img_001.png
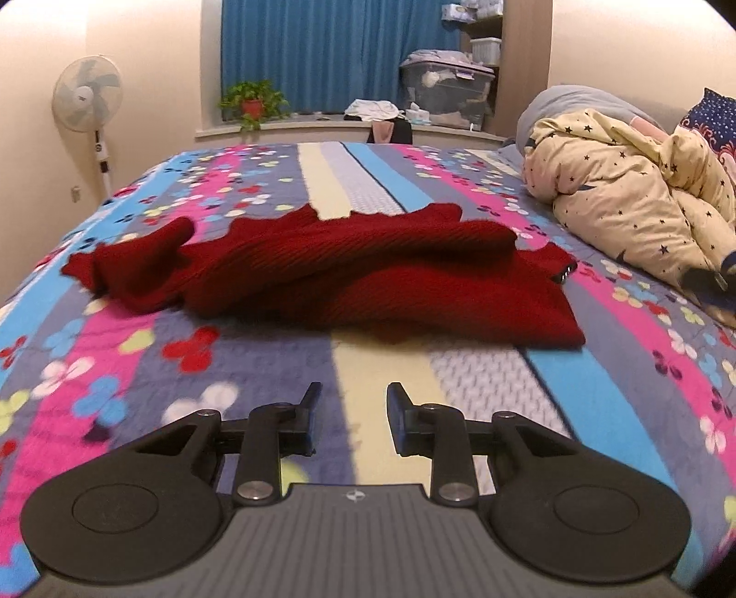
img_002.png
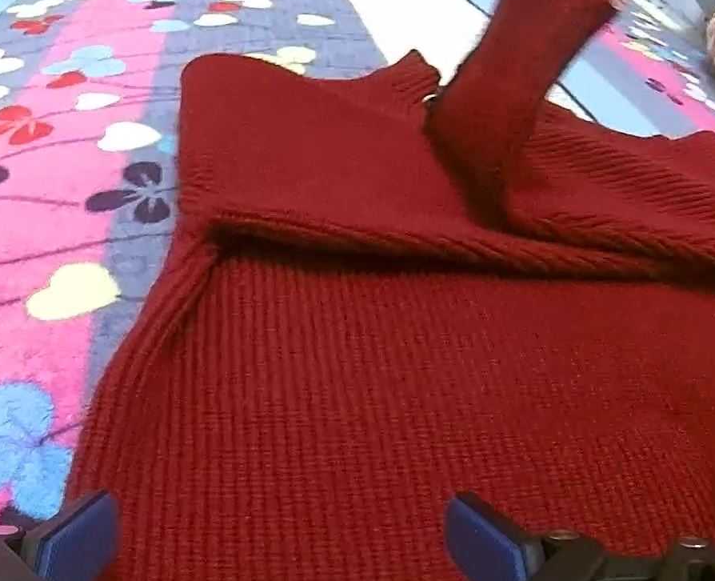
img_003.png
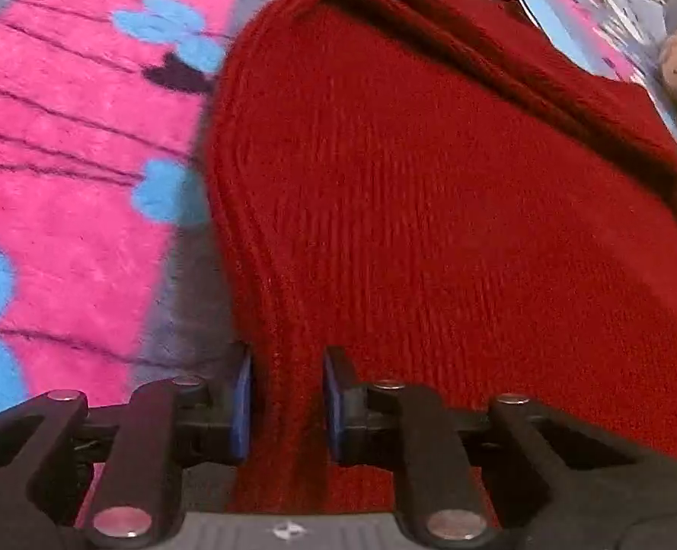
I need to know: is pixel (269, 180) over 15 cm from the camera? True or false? True
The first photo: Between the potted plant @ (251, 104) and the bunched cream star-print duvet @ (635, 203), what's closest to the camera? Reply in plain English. The bunched cream star-print duvet is closer to the camera.
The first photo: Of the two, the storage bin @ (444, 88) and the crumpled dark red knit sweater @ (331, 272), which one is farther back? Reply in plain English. It's the storage bin.
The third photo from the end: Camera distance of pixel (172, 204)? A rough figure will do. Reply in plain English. I'd say 72 cm.
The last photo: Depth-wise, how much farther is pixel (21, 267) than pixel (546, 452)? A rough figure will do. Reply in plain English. Estimated 9 cm.
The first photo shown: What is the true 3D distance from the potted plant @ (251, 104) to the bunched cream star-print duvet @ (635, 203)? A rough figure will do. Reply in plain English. 208 cm or so.
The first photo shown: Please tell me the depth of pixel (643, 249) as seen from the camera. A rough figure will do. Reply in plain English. That's 55 cm.
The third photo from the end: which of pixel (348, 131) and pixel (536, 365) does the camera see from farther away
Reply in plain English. My answer is pixel (348, 131).
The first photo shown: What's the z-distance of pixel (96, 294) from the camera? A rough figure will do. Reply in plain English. 40 cm from the camera.
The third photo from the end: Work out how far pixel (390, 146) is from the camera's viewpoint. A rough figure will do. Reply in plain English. It's about 143 cm away.
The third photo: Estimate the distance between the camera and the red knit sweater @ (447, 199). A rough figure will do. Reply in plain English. It's roughly 29 cm from the lens.
